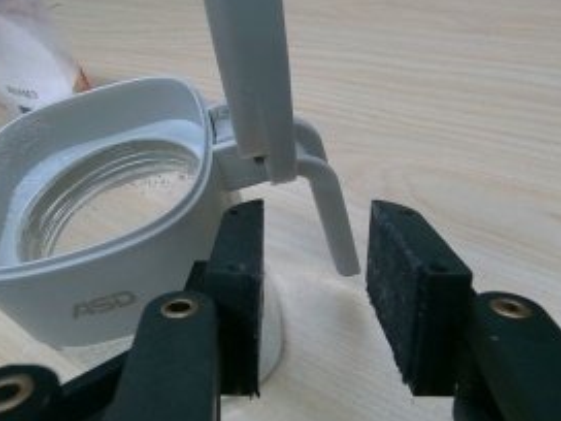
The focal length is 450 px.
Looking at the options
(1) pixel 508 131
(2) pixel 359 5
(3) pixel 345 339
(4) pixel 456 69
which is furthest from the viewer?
(2) pixel 359 5

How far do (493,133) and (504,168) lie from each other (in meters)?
0.028

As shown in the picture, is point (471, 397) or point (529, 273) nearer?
point (471, 397)

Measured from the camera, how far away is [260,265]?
3.15 inches

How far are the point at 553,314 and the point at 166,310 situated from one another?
0.168 metres

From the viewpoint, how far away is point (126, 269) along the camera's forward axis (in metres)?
0.091

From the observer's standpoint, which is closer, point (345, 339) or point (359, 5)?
point (345, 339)

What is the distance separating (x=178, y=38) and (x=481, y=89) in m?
0.262

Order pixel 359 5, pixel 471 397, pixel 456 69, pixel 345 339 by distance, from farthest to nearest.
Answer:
pixel 359 5
pixel 456 69
pixel 345 339
pixel 471 397

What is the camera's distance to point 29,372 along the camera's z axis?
0.060 meters

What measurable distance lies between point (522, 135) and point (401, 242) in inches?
7.88

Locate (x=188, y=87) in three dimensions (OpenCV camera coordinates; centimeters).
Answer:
(-2.9, -3.9, 14.0)

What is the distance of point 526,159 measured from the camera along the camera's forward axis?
0.233m

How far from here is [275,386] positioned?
0.587 ft

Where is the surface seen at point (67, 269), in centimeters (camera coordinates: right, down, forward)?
(-5.1, 1.4, 10.6)

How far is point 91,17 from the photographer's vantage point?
0.475 metres

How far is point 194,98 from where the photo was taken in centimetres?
13.4

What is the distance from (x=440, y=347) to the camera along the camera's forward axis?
77 millimetres

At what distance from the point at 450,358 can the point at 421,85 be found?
0.246 metres

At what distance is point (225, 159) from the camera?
10.4cm

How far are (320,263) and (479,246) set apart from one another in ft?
0.238

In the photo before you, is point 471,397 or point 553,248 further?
point 553,248

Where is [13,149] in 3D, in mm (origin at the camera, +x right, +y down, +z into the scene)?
(-87, -20, 145)
